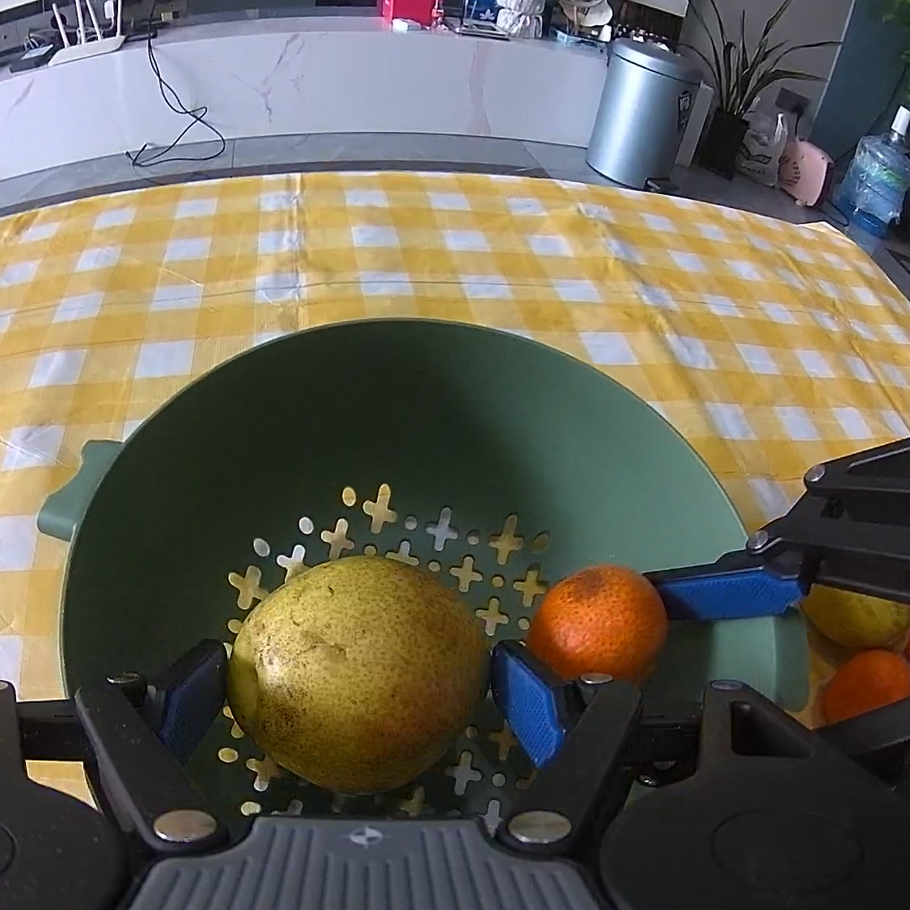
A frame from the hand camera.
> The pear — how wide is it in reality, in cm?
About 5.5 cm.
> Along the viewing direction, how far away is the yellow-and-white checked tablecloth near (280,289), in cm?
About 34.1 cm.
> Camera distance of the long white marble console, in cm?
About 129.0 cm.
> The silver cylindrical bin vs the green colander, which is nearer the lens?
The green colander.
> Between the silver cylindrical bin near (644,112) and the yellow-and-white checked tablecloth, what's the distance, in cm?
About 143.2 cm.
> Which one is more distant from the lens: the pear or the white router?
The white router.
